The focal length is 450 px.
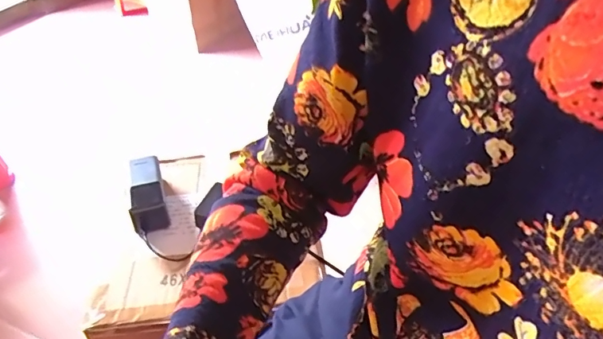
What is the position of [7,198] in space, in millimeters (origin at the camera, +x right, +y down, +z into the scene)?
(-1032, 102, 1578)

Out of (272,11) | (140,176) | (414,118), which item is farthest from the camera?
(272,11)

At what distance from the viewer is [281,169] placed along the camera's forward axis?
32.8 cm

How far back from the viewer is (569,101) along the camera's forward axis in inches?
6.65

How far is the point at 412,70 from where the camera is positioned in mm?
243

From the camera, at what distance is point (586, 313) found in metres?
0.19

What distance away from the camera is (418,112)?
0.25m

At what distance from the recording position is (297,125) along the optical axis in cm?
31.6

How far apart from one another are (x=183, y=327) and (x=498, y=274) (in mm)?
172

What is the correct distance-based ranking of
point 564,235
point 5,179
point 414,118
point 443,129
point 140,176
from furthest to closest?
point 5,179, point 140,176, point 414,118, point 443,129, point 564,235

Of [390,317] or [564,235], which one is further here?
[390,317]

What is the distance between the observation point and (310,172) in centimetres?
32.4

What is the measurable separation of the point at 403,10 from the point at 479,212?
0.365ft

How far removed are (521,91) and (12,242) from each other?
1550 mm

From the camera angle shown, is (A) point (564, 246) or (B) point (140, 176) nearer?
(A) point (564, 246)

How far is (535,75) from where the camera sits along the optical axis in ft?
0.58

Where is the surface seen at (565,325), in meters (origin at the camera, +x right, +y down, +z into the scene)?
(0.116, 0.069, 0.198)

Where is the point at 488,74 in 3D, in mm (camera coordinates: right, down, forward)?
(82, -42, 197)

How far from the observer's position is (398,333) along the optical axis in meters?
0.31

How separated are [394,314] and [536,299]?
0.12 metres

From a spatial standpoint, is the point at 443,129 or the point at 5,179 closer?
the point at 443,129

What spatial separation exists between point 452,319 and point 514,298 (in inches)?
2.56

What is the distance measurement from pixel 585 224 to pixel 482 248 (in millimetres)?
63
